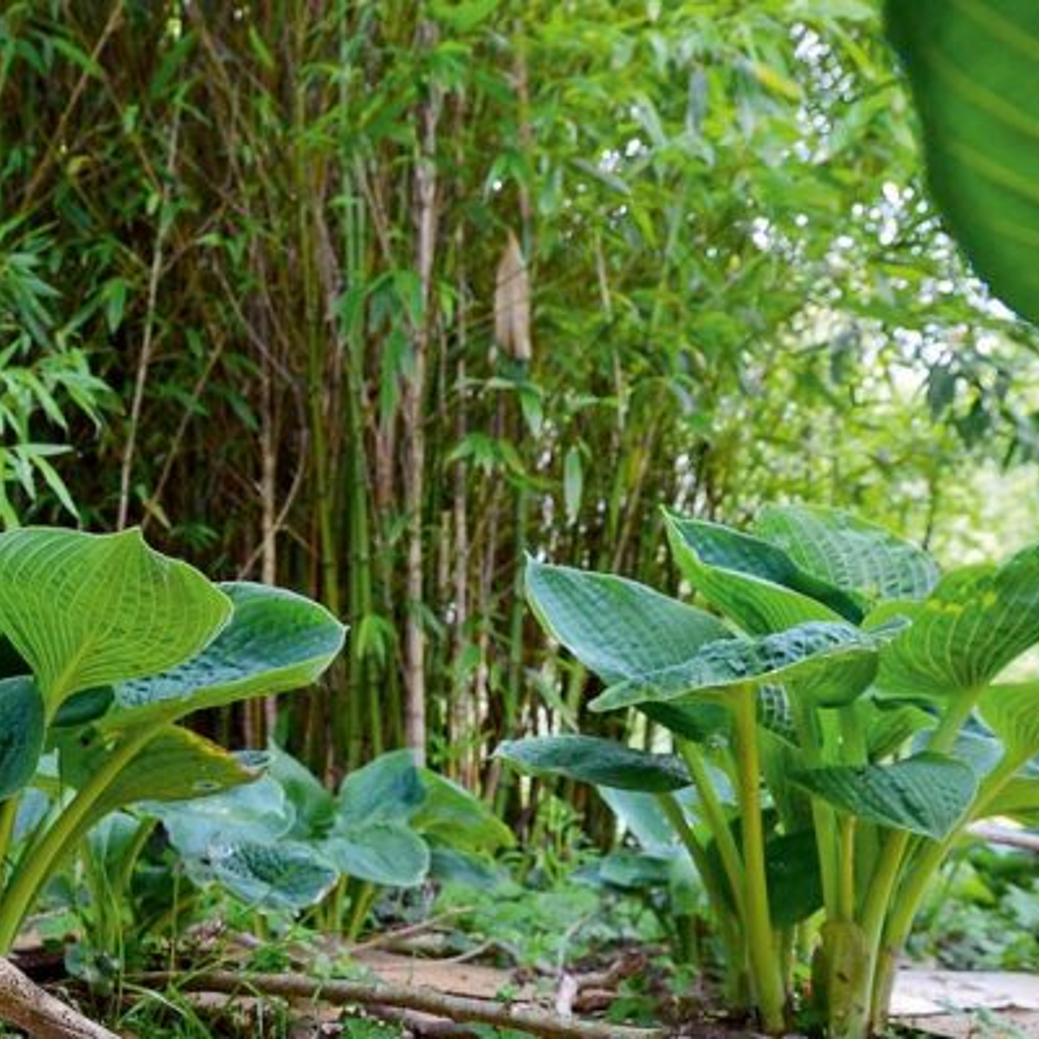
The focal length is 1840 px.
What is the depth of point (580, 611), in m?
1.425
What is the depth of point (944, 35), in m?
0.575
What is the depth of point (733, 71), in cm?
244.9
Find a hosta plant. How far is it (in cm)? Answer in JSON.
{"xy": [336, 840], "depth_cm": 171.5}
